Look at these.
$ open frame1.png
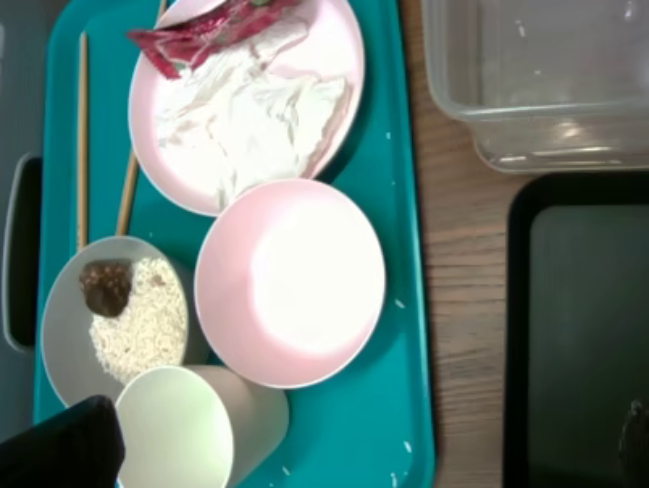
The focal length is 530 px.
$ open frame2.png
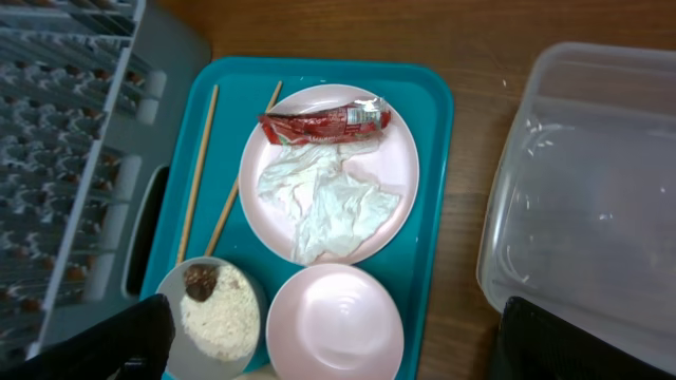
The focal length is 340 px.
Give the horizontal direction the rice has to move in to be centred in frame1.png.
right
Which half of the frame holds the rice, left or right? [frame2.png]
left
